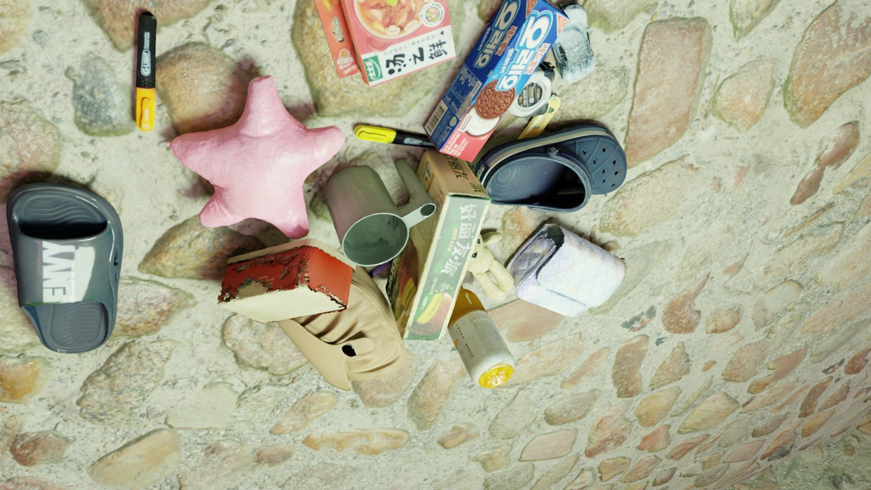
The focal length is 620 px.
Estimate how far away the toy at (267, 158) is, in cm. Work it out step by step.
Edge pixels: (169, 142), (344, 141)
Real size across the line of sight ≈ 19.4 cm
Size in the image = √((344 - 169)² + (142 - 141)²) = 175 px
Distance from the camera = focal length × real size / size in the image = 620 × 19.4 / 175 = 68.7 cm
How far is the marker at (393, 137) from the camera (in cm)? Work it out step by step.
Edge pixels: (353, 130), (431, 141)
Real size across the line of sight ≈ 9.7 cm
Size in the image = √((431 - 353)² + (141 - 130)²) = 79 px
Distance from the camera = focal length × real size / size in the image = 620 × 9.7 / 79 = 76.1 cm
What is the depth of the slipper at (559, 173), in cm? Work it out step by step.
Edge pixels: (483, 187), (624, 151)
Real size across the line of sight ≈ 19.8 cm
Size in the image = √((624 - 483)² + (187 - 151)²) = 146 px
Distance from the camera = focal length × real size / size in the image = 620 × 19.8 / 146 = 84.1 cm
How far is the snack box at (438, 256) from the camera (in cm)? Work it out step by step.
Edge pixels: (460, 160), (411, 339)
Real size across the line of sight ≈ 24.9 cm
Size in the image = √((460 - 411)² + (339 - 160)²) = 186 px
Distance from the camera = focal length × real size / size in the image = 620 × 24.9 / 186 = 83.0 cm
